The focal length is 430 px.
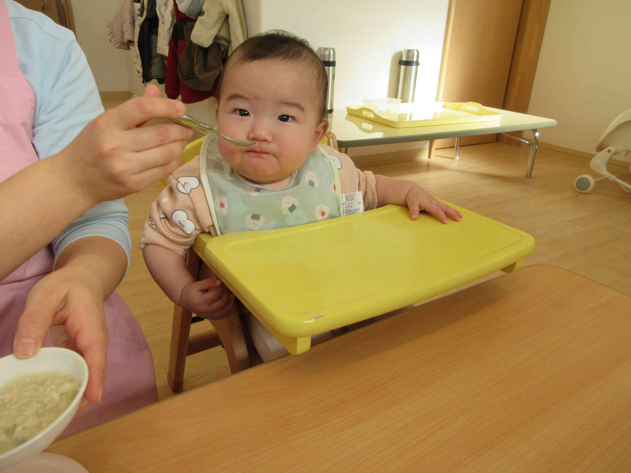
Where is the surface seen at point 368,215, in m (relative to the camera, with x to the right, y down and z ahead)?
(0.09, -0.04, 0.73)

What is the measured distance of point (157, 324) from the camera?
4.43ft

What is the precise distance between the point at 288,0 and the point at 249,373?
2335mm

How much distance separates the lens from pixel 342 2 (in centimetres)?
249

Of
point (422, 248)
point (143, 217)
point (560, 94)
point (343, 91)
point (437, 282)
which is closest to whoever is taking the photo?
point (437, 282)

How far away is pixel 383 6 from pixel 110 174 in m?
2.71

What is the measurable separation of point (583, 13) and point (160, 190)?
3.28m

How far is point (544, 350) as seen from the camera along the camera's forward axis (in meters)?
0.53

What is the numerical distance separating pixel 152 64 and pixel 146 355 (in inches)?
106

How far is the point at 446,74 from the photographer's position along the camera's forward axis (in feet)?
10.2

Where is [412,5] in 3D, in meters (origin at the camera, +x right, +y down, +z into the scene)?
(0.63, -1.50, 2.76)

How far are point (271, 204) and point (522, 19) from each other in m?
3.58

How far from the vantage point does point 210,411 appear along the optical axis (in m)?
0.42

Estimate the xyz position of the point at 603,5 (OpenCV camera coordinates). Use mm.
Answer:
(2034, -1633, 3006)

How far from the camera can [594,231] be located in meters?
2.11

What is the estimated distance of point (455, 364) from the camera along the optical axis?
50cm

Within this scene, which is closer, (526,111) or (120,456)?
(120,456)

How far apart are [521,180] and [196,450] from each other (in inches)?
116

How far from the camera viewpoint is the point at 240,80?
741 millimetres

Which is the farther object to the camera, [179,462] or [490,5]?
[490,5]

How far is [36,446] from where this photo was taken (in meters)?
0.25

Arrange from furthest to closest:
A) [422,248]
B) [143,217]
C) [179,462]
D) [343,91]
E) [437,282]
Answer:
[343,91] > [143,217] > [422,248] > [437,282] > [179,462]

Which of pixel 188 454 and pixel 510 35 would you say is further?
pixel 510 35
